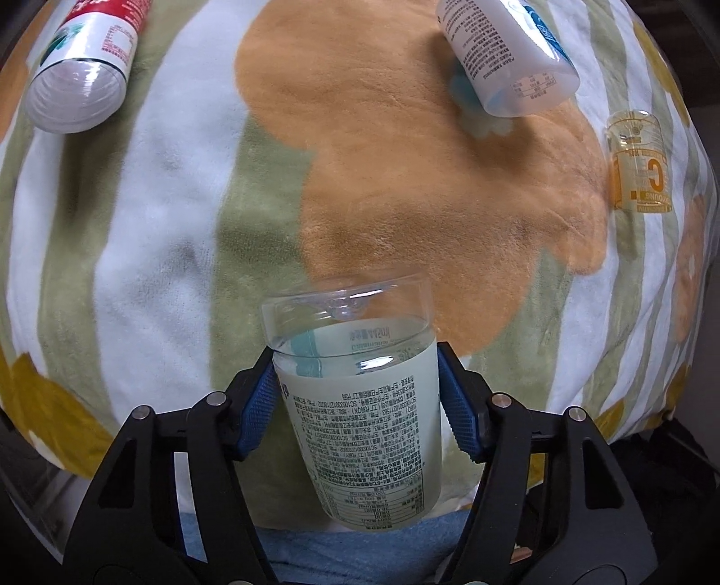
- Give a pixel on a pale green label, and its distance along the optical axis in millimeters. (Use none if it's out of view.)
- x=356, y=396, 77 millimetres
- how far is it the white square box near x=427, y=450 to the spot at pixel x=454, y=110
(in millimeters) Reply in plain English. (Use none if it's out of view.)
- none
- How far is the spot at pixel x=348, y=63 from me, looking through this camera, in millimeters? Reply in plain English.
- In this image, the depth of the spot at pixel x=348, y=63 is roughly 100 millimetres.
